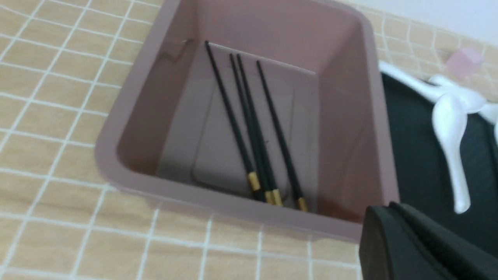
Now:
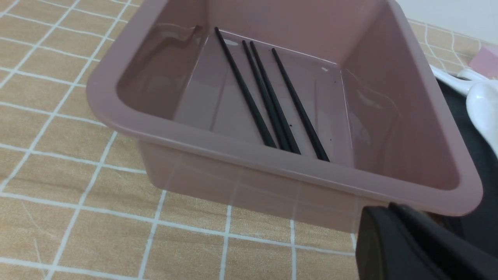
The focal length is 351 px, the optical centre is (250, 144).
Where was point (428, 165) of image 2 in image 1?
[366, 197]
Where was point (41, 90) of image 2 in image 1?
[53, 118]
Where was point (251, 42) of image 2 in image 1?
[238, 56]
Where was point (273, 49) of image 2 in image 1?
[258, 61]
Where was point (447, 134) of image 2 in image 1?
[382, 174]
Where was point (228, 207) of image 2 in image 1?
[209, 221]
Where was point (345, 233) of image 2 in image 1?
[303, 241]
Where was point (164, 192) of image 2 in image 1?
[157, 210]
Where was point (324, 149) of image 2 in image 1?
[294, 165]
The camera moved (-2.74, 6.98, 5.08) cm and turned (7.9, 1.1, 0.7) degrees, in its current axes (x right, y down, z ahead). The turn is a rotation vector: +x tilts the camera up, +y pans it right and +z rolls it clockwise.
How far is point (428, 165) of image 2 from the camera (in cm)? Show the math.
In image 1: (366, 197)
Lens distortion: small
Without the rotation = (366, 197) rotated by (-7.9, -1.1, -0.7) degrees = (363, 246)
Disparity in y = 246 − 165 = 81 px
Pixels from centre = 246 − 144 = 102 px
Depth = (focal length × move down − pixels from centre × move ahead) ÷ disparity = (351 × 6.98 − 102 × 5.08) ÷ 81 = (2449.98 − 518.16) ÷ 81 = 1931.82 ÷ 81 = 23.8 cm
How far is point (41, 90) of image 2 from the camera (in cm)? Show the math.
In image 1: (53, 118)
Lens distortion: small
Without the rotation = (53, 118) rotated by (-7.9, -1.1, -0.7) degrees = (44, 169)
Disparity in y = 169 − 90 = 79 px
Pixels from centre = 169 − 144 = 25 px
Depth = (focal length × move down − pixels from centre × move ahead) ÷ disparity = (351 × 6.98 − 25 × 5.08) ÷ 79 = (2449.98 − 127) ÷ 79 = 2322.98 ÷ 79 = 29.4 cm
